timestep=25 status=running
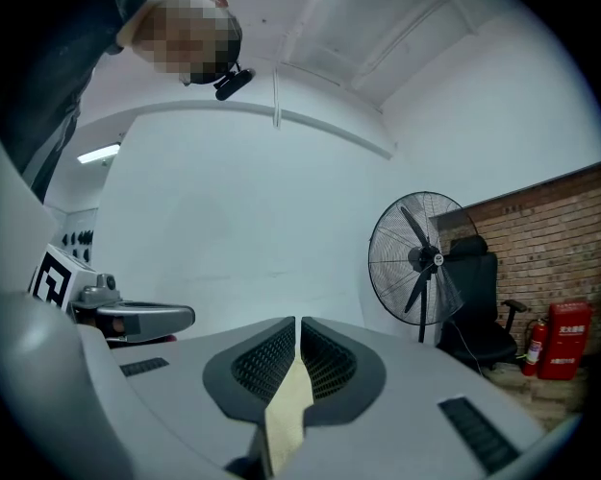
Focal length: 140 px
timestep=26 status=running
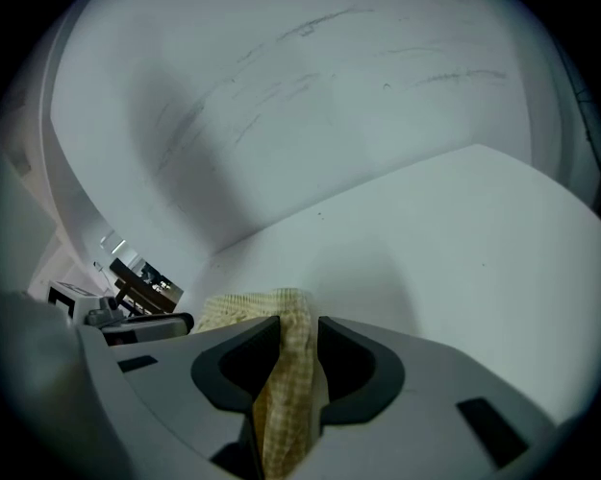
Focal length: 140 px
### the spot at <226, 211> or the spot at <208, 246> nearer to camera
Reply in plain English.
The spot at <226, 211> is closer.

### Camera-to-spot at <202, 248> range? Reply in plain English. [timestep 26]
Approximately 16.0 inches.

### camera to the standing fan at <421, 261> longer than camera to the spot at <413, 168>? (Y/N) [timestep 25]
N

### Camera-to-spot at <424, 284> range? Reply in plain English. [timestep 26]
It's roughly 3.5 inches from the lens.

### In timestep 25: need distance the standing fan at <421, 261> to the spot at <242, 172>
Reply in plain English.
About 42.3 inches.

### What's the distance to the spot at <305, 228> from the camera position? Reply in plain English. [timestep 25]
The camera is 30.1 inches from the spot at <305, 228>.

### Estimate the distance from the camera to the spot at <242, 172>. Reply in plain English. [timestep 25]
Maybe 26.9 inches.

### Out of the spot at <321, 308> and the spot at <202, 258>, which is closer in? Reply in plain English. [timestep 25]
The spot at <202, 258> is closer to the camera.

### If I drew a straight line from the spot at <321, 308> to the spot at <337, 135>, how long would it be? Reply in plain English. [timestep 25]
roughly 49.7 inches

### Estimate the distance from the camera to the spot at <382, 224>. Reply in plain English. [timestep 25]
The camera is 28.5 inches from the spot at <382, 224>.

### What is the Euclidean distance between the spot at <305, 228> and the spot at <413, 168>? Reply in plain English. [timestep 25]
Best guess: 51.7 inches.

